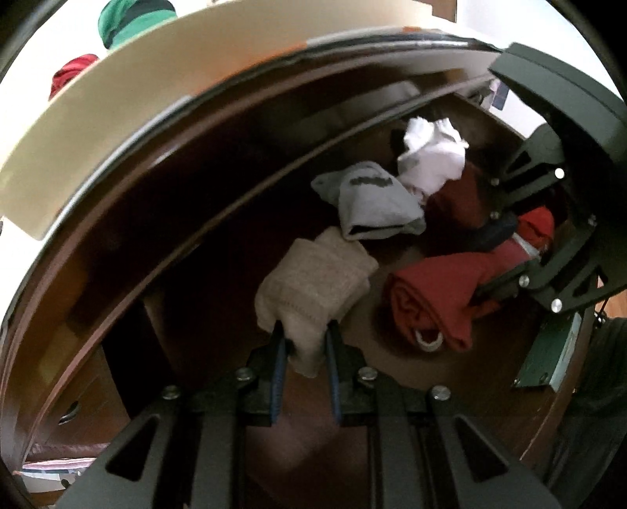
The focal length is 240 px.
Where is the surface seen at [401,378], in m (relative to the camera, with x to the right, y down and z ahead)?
(0.085, 0.102, 0.192)

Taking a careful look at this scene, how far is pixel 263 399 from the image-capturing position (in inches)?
2.67

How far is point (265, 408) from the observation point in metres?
0.064

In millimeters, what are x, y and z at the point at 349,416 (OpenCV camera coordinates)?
(13, 47, 64)

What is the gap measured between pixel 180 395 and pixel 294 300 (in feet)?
0.215

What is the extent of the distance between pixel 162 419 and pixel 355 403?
0.199ft

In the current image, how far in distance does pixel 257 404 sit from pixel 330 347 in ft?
0.132

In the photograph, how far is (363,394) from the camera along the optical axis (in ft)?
0.232

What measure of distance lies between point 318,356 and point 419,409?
0.189ft

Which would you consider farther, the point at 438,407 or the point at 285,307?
the point at 285,307

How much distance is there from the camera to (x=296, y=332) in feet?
0.351

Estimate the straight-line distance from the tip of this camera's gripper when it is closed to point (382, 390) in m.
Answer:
0.068

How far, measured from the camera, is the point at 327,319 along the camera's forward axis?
0.110m

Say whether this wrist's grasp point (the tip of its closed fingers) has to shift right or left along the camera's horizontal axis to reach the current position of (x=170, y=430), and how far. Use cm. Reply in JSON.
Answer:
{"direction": "left", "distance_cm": 3.8}

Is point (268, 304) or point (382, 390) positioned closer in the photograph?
point (382, 390)

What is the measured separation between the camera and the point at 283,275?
116 millimetres

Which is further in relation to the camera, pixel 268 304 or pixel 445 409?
pixel 268 304

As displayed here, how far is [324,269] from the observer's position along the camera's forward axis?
0.386 ft

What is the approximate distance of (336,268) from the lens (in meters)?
0.119

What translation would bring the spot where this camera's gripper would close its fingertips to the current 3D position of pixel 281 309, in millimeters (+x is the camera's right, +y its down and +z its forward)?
(-12, -15, -20)

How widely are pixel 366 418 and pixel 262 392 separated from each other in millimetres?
35

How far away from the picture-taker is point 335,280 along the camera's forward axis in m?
0.116

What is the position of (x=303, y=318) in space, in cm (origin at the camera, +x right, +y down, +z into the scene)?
(-0.2, 2.3, 10.8)
